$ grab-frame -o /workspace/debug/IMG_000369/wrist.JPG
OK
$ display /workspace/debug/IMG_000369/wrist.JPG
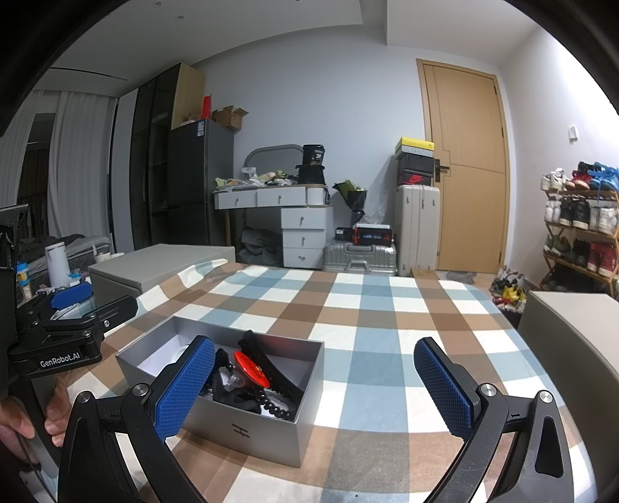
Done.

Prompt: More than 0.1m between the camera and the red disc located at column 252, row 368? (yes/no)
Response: yes

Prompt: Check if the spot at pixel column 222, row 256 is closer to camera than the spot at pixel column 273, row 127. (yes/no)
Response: yes

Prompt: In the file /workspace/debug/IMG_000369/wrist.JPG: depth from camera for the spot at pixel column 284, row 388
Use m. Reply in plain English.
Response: Maybe 0.197m.

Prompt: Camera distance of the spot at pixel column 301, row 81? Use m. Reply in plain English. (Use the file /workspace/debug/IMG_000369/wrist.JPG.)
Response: Approximately 1.821m.

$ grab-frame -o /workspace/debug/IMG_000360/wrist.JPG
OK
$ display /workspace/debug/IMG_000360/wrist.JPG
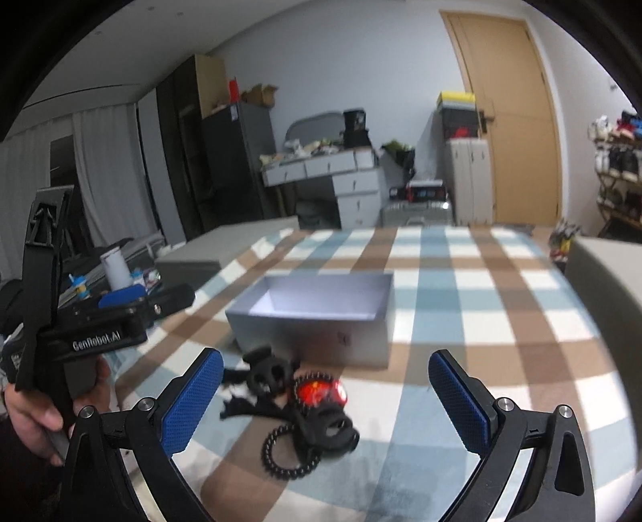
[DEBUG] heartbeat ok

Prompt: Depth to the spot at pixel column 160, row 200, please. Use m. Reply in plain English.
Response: Somewhere near 2.525m.

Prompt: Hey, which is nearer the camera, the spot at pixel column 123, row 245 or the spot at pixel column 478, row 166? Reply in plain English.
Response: The spot at pixel column 478, row 166 is closest.

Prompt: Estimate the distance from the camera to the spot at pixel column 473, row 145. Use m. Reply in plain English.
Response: About 1.244m from the camera.

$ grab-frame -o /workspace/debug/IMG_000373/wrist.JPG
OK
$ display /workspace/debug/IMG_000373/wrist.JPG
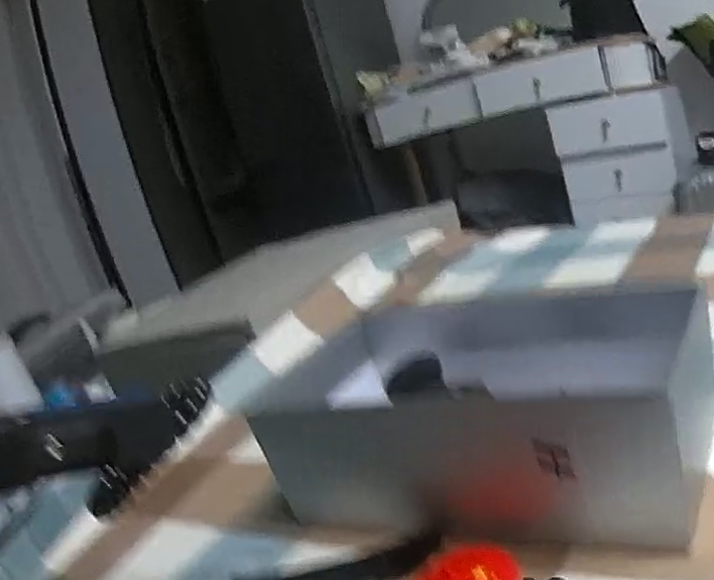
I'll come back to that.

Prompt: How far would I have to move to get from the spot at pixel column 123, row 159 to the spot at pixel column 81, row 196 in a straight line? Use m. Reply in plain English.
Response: Somewhere around 0.416m.

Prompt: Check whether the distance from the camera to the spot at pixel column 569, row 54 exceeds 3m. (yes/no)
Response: no

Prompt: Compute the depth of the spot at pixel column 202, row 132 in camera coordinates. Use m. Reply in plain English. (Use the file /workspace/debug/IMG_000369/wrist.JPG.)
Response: Maybe 1.661m.

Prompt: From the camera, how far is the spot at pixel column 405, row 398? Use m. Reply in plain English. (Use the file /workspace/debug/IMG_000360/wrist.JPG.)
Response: I'd say 0.198m.

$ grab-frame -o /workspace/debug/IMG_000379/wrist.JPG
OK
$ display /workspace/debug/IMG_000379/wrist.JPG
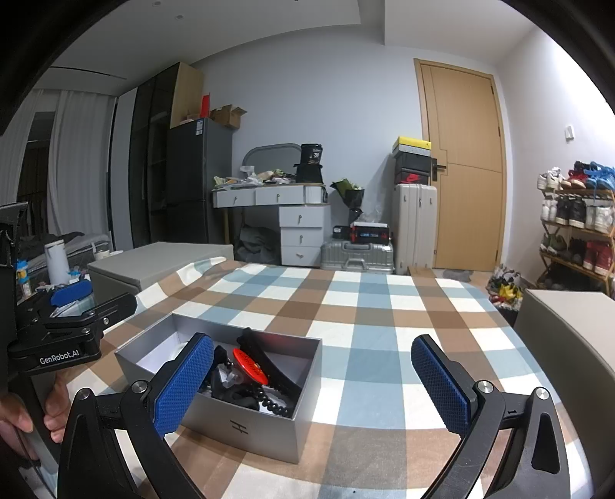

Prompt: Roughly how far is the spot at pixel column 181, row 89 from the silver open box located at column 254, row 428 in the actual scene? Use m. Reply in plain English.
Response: About 2.920m, straight-line.

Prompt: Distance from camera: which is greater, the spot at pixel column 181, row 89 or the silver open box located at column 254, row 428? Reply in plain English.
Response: The spot at pixel column 181, row 89 lies farther out.

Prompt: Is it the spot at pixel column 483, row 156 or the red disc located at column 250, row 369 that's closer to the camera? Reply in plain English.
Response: The red disc located at column 250, row 369, it seems.

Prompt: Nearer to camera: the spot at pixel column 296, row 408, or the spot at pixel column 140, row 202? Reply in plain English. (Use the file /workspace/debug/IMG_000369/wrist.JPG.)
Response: The spot at pixel column 296, row 408, I think.

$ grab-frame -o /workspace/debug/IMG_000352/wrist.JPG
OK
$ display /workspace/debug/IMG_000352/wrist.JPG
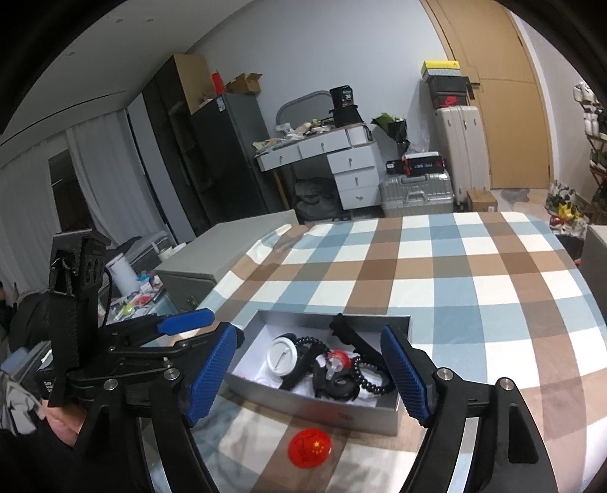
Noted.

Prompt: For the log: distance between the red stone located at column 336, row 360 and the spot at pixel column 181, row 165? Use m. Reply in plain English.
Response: That's roughly 2.848m.

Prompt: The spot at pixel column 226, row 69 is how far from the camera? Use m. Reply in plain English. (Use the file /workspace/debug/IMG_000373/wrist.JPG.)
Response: 2.330m or so.

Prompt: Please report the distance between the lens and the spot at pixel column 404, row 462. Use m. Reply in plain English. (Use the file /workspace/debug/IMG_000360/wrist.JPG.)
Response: Roughly 0.142m.

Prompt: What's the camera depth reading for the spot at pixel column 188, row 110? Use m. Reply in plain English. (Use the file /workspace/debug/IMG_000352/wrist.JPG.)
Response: Looks like 1.847m.

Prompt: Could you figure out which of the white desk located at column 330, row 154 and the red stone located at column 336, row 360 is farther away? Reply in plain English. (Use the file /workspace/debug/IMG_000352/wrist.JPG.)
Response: Farther: the white desk

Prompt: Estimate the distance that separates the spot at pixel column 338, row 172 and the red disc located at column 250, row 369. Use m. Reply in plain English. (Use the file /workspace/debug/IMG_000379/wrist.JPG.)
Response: Best guess: 2.095m.

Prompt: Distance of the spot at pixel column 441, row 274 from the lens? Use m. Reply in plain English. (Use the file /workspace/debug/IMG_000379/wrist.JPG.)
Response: It's 1.906m away.

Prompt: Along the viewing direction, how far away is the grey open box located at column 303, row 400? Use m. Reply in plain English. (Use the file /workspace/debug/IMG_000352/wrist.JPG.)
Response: 0.164m, roughly.

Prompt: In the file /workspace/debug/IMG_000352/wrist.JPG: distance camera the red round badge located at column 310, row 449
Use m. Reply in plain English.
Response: About 0.162m from the camera.

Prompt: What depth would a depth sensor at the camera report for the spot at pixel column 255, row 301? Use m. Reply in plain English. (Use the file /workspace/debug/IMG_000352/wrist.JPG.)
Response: Roughly 0.423m.

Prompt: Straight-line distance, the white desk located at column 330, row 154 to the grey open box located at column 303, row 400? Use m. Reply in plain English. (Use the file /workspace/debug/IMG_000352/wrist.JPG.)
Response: That's roughly 1.710m.

